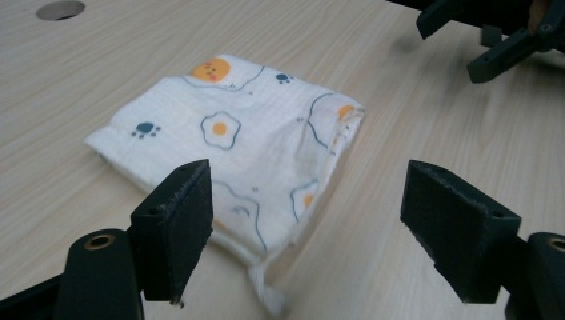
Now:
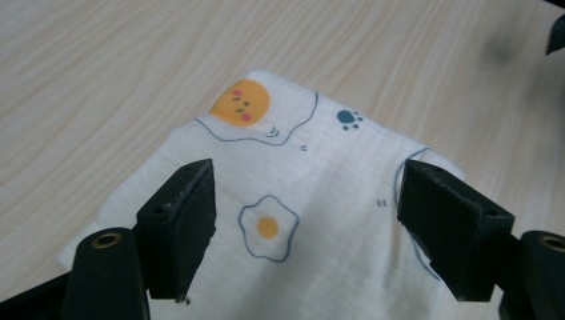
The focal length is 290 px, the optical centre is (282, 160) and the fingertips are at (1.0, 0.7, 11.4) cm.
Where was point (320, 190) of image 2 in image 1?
[259, 112]
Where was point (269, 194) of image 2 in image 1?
[223, 111]
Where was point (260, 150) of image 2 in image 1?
[220, 92]
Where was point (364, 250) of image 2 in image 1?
[283, 140]
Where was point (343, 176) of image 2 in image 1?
[276, 106]
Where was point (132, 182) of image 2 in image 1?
[132, 103]
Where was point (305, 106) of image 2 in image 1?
[254, 71]
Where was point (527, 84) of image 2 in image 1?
[422, 63]
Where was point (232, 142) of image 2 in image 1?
[202, 87]
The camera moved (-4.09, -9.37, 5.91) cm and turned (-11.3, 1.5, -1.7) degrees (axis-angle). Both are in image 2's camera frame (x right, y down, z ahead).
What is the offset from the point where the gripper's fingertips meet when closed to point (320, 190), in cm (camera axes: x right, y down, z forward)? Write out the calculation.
In image 1: (259, 112)
Lens distortion: small
Corrected for the turn = (259, 112) rotated by (11.3, -1.5, 1.7) degrees = (252, 49)
Shift in y = 49 - 190 = -141 px
Pixels from centre = 49 - 160 = -111 px
Depth = (focal length * move down - pixels from centre * move ahead) / shift = (290 * (-9.37) - (-111) * 5.91) / (-141) = (-2717.3 - (-656.01)) / (-141) = -2061.29 / (-141) = 14.6 cm
Right of the camera = (x - centre x) * depth / focal length = (320 - 282) * 14.6 / 290 = 1.9 cm
Down from the camera = (y - centre y) * depth / focal length = (190 - 160) * 14.6 / 290 = 1.5 cm
Offset = (right, down, depth) - fingertips = (1.9, 1.5, 14.6) - (1.0, 0.7, 11.4) = (0.9, 0.8, 3.2) cm
Would closing now pinch that exact spot? no
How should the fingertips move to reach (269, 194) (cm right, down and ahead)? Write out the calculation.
In image 1: (223, 111)
Lens distortion: small
Corrected for the turn = (223, 111) rotated by (11.3, -1.5, 1.7) degrees = (214, 47)
Shift in y = 47 - 194 = -147 px
Pixels from centre = 47 - 160 = -113 px
Depth = (focal length * move down - pixels from centre * move ahead) / shift = (290 * (-9.37) - (-113) * 5.91) / (-147) = (-2717.3 - (-667.83)) / (-147) = -2049.47 / (-147) = 13.9 cm
Right of the camera = (x - centre x) * depth / focal length = (269 - 282) * 13.9 / 290 = -0.6 cm
Down from the camera = (y - centre y) * depth / focal length = (194 - 160) * 13.9 / 290 = 1.6 cm
Offset = (right, down, depth) - fingertips = (-0.6, 1.6, 13.9) - (1.0, 0.7, 11.4) = (-1.6, 0.9, 2.5) cm
Would closing now pinch that exact spot? no
